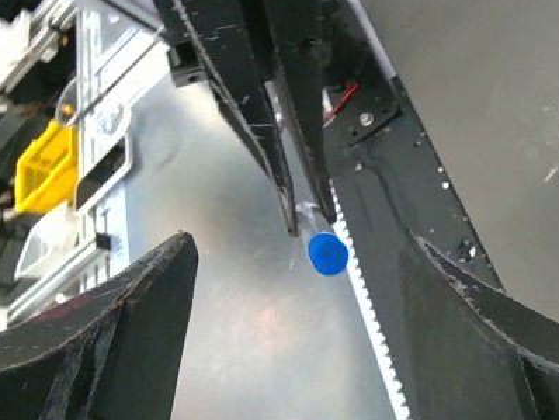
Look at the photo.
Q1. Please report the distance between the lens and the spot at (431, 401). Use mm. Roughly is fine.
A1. 112

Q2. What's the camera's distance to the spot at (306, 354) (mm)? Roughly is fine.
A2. 552

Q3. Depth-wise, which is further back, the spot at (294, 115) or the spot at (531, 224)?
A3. spot at (531, 224)

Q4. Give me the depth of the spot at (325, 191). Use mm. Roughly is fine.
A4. 237

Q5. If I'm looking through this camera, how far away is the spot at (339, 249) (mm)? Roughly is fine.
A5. 183

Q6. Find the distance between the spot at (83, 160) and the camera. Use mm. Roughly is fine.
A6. 1000

